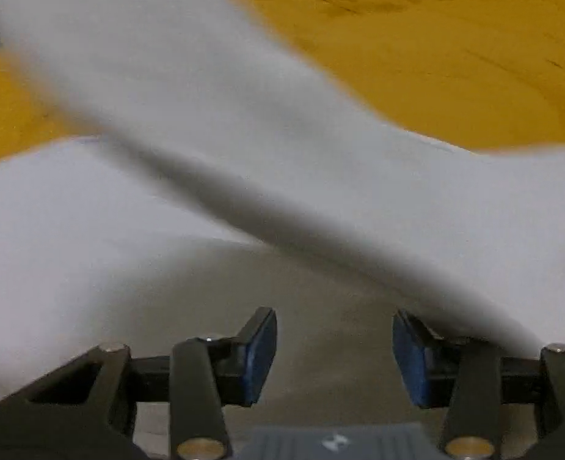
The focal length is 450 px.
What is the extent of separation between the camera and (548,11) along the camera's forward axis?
568 millimetres

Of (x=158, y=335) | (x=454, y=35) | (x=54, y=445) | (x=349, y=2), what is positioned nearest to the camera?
(x=54, y=445)

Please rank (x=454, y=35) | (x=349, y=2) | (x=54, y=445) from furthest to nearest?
(x=349, y=2) → (x=454, y=35) → (x=54, y=445)

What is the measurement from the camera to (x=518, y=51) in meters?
0.43

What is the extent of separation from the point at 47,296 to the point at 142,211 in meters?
0.09

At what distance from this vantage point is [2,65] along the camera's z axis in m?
0.75

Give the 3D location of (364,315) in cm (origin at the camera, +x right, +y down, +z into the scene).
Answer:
(3.9, 4.1, 21.4)

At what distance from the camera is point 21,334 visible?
0.784ft

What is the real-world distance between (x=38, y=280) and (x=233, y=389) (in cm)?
23.9

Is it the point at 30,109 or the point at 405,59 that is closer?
the point at 405,59

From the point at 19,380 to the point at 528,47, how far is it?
1.845ft

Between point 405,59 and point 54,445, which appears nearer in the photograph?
point 54,445

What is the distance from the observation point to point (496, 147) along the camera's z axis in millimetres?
297

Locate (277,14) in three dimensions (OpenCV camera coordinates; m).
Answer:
(-0.016, -0.346, 0.681)

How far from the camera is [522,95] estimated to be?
1.130 feet

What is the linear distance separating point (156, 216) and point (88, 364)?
0.754 ft

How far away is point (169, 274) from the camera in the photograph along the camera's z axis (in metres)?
0.27

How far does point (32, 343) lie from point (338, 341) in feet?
0.58

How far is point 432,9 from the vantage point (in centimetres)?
59.3

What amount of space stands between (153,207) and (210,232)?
2.30 inches

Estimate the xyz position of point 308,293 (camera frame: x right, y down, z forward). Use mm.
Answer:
(13, 33, 232)

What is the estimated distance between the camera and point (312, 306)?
0.739ft

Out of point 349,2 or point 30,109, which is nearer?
point 30,109
